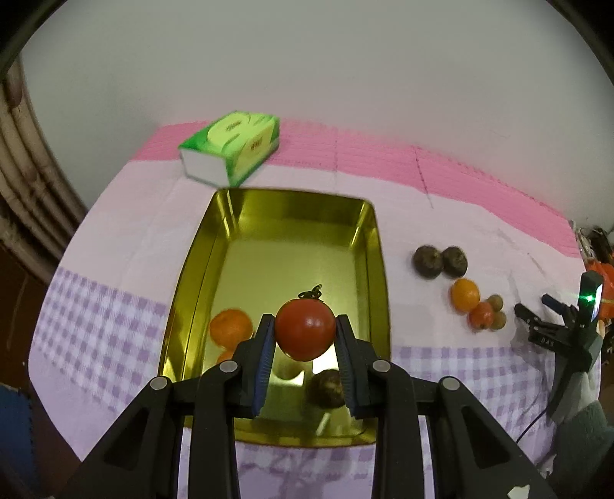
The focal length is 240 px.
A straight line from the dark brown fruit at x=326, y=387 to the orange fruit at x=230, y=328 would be 9.2 cm long.
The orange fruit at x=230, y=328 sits 18.3 cm from the camera.
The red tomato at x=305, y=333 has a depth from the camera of 10.3 cm.
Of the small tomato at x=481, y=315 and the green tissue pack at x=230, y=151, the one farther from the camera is the green tissue pack.
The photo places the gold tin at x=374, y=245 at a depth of 23.0 cm.
